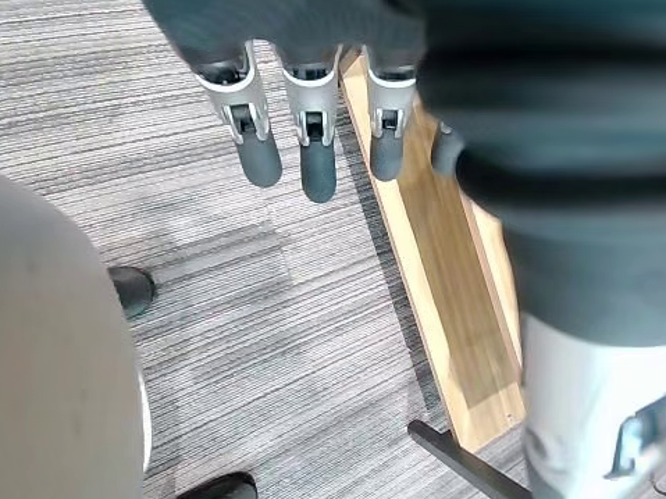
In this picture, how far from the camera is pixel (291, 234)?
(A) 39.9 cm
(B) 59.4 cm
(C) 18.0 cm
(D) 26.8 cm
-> B
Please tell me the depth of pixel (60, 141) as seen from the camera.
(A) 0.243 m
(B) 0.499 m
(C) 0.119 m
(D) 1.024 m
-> B
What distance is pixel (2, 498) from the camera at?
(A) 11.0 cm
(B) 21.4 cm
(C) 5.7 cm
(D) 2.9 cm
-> A
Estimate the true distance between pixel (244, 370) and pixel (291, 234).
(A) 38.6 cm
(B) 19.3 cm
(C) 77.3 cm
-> B
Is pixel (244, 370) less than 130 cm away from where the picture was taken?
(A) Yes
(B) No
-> A
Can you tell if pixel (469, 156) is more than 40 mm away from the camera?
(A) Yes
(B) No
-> A
